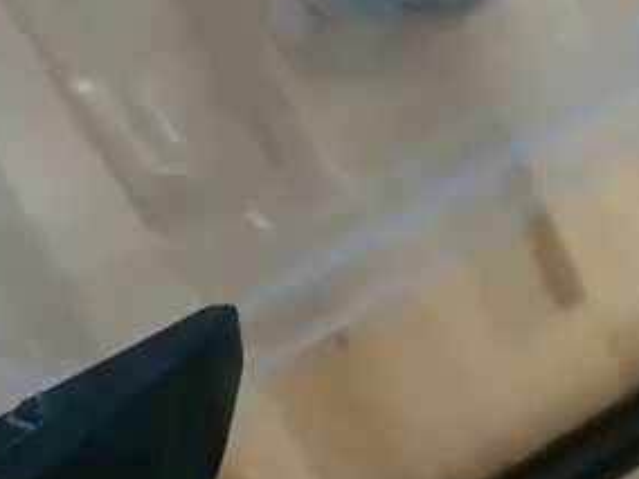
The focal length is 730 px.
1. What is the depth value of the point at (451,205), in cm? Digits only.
28.8
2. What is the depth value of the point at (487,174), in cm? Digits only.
28.8
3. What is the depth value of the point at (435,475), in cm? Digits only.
29.9
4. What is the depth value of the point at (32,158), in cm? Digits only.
27.1
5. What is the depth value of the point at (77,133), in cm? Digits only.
27.1
